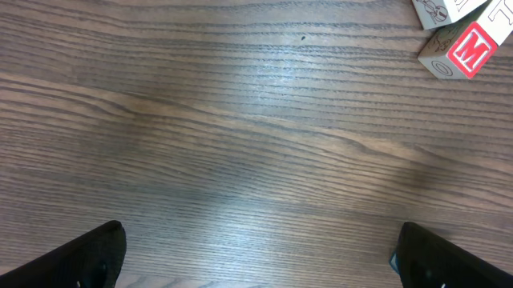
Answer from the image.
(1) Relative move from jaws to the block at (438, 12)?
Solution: right 13.3 cm, then up 7.6 cm, then forward 14.1 cm
